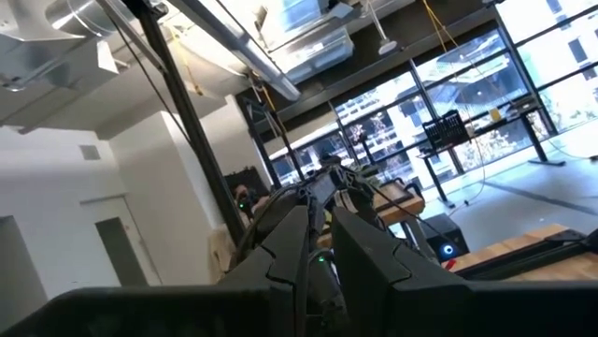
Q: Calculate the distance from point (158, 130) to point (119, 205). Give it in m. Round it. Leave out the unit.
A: 1.1
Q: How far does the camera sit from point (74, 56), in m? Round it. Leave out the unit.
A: 2.3
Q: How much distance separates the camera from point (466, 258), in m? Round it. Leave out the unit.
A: 0.8
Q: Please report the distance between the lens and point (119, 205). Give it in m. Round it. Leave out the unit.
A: 3.9
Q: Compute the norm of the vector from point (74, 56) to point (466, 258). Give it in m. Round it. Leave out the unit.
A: 2.8
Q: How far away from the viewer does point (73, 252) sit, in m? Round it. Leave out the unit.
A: 3.2
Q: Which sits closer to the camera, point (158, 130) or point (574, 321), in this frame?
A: point (574, 321)
